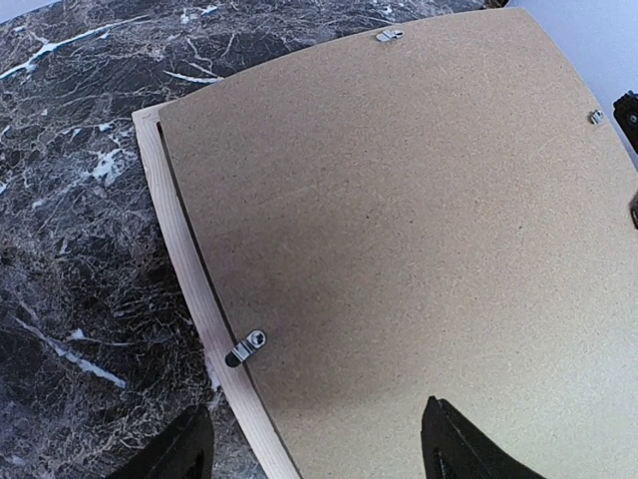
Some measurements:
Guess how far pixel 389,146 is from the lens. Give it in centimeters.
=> 17.5
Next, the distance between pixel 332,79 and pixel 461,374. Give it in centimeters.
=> 17.5
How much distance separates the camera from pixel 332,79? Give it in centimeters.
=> 18.5
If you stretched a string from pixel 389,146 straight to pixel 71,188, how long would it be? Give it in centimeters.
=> 20.3
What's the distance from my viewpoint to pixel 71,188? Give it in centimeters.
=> 18.9
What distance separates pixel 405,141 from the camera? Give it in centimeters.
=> 17.6
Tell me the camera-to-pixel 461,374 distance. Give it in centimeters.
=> 14.9
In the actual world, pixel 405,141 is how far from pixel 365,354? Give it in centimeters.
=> 11.2
